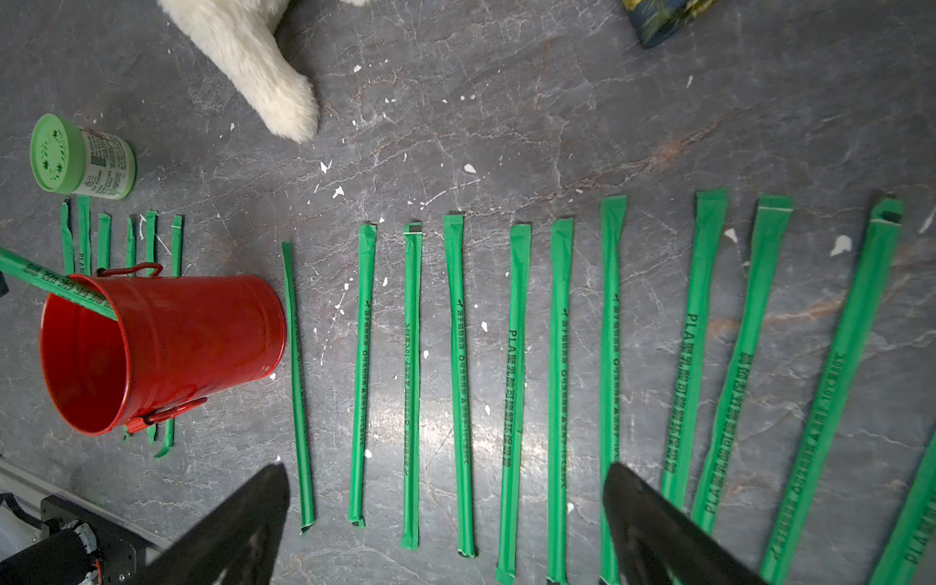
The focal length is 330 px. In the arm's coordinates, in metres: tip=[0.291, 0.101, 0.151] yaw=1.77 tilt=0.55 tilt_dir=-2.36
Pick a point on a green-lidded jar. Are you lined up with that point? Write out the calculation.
Green-lidded jar: pixel (83, 161)
Going straight down, the gripper lands at: (516, 369)
Offset right in the picture ~ -0.400 m
Offset up in the picture ~ 0.161 m
Picture right, in the arm's axes = (cos(yaw), sin(yaw)) = (cos(1.77), sin(1.77)) = (-0.198, 0.980)
Picture up, in the arm's axes = (-sin(yaw), cos(yaw)) = (-0.980, -0.198)
Move = offset right * picture right + offset up * picture up = -0.400 * (-0.198, 0.980) + 0.161 * (-0.980, -0.198) = (-0.079, -0.424) m
New position = tip + move = (0.291, 0.101) + (-0.079, -0.424) = (0.212, -0.323) m
Length of the move = sqrt((-0.079)**2 + (-0.424)**2) = 0.431 m
Lined up (within 0.02 m)? 0.431 >= 0.02, so no
